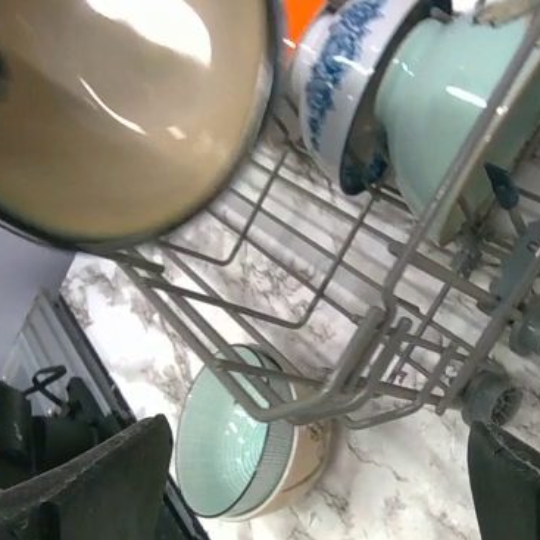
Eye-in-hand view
[INFO] the pale teal bowl located at 234,456 side relative to gripper (left/right): left
[INFO] remaining end effector advance to the pale teal bowl located at 234,456: 4.7 in
